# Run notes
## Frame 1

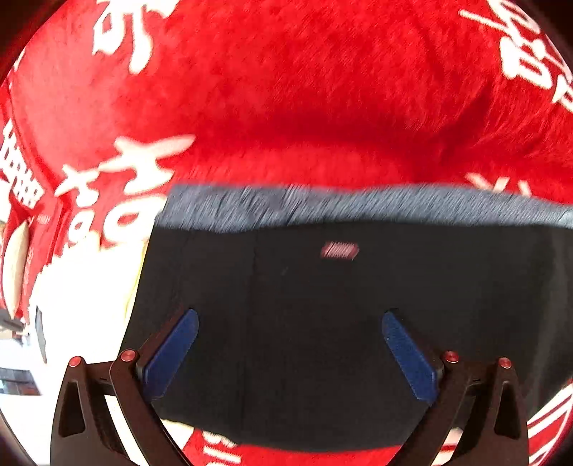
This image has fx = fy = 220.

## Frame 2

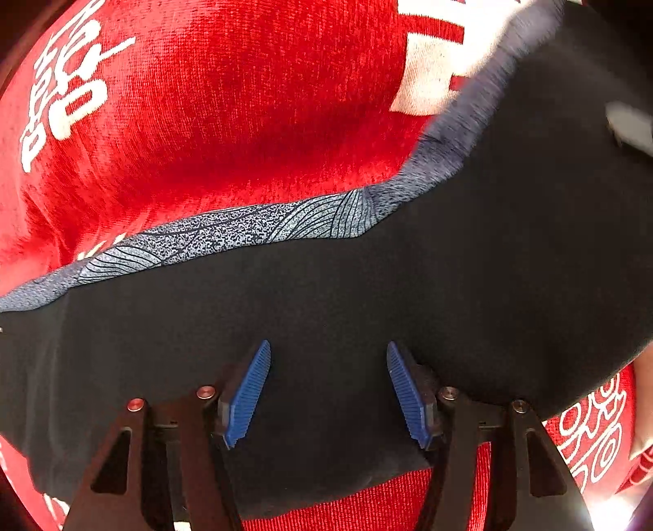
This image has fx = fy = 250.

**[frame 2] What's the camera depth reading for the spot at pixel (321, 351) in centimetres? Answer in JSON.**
{"value_cm": 12.6}

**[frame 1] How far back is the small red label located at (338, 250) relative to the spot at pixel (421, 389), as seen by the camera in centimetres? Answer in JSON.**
{"value_cm": 9.3}

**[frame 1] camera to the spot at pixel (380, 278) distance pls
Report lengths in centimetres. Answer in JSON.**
{"value_cm": 14.5}

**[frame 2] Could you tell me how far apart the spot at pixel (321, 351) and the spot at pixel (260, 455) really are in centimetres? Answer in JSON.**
{"value_cm": 6.5}

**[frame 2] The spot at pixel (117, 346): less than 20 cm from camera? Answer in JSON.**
{"value": true}

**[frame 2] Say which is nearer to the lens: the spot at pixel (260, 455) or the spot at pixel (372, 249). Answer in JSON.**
{"value": "spot at pixel (260, 455)"}

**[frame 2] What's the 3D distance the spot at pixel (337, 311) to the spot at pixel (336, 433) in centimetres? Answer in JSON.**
{"value_cm": 6.6}

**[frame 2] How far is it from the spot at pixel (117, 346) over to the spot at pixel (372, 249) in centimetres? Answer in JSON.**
{"value_cm": 17.8}

